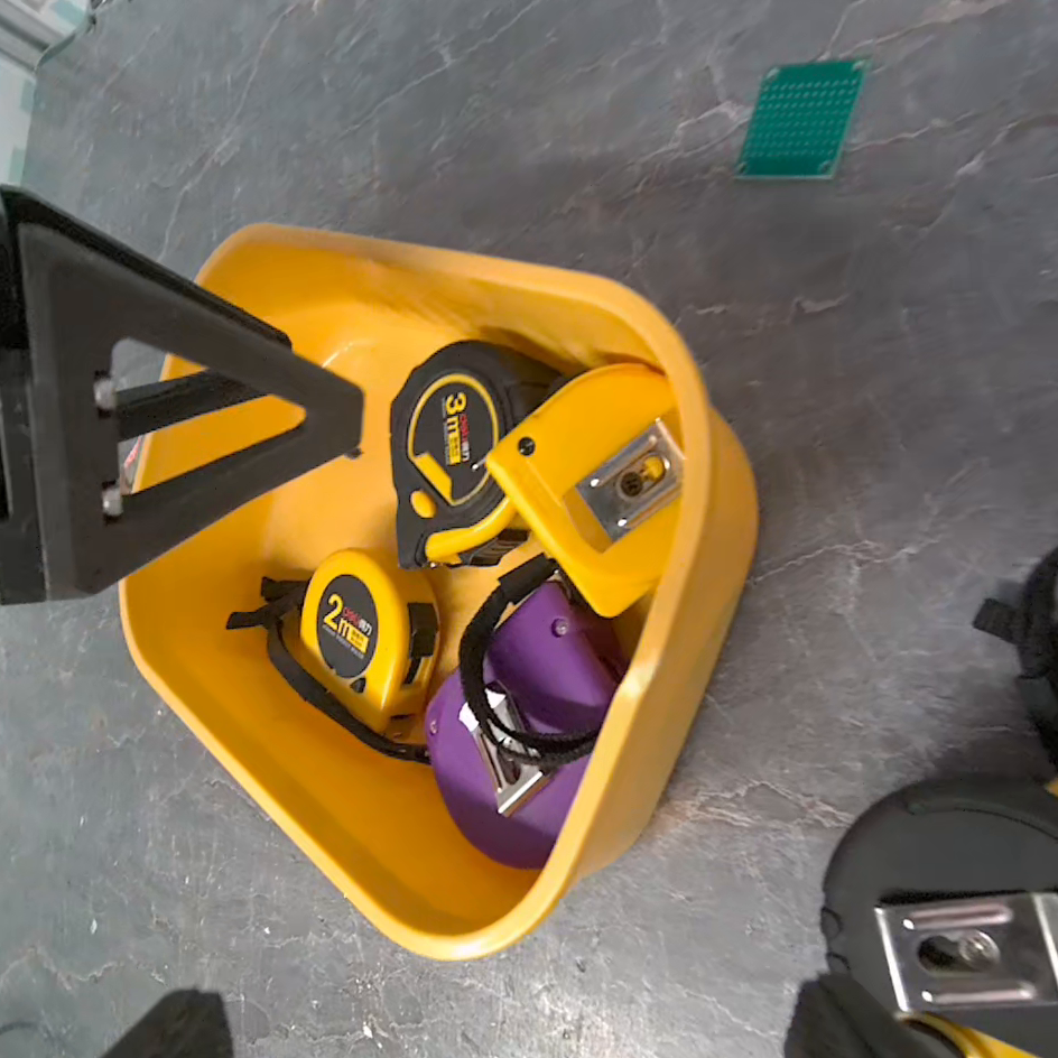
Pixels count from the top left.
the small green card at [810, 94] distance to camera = 21.5 cm.
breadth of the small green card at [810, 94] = 2.9 cm.
